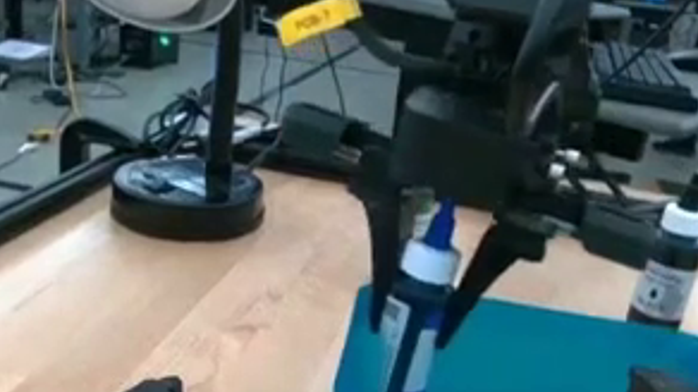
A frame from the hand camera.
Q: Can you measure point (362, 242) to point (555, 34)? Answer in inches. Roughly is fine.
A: 15 inches
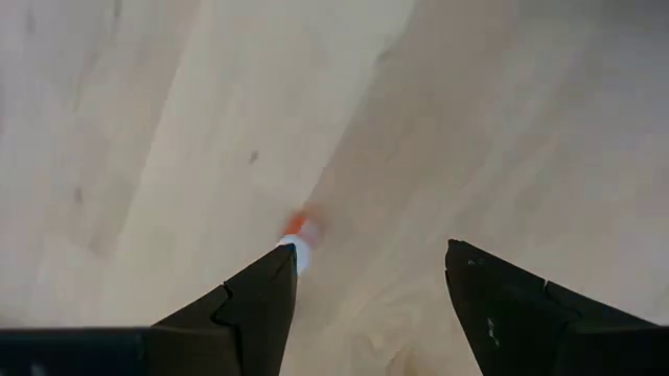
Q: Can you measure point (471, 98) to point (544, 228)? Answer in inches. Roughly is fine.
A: 3 inches
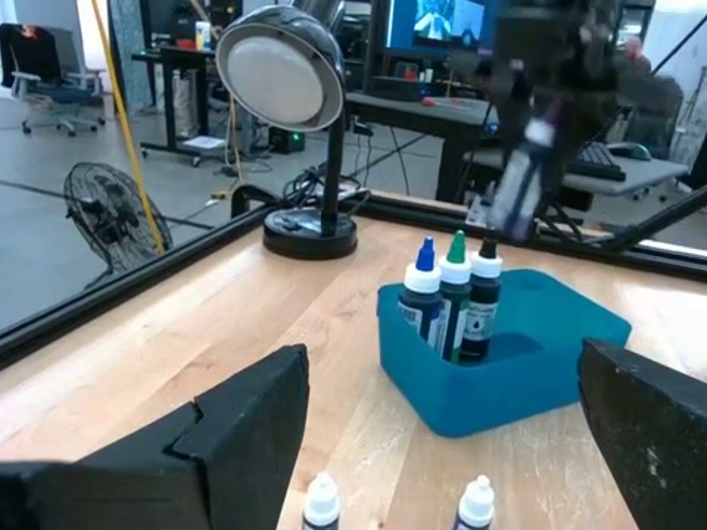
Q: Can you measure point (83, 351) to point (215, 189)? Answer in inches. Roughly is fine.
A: 118 inches
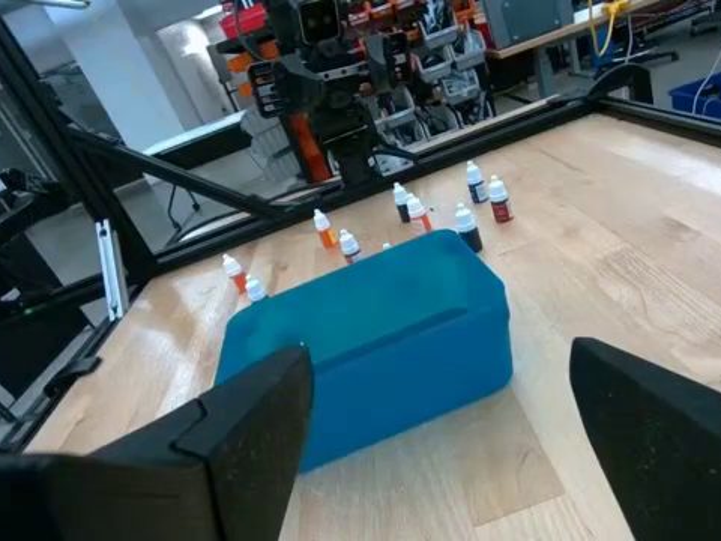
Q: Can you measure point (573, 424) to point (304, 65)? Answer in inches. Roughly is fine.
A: 17 inches
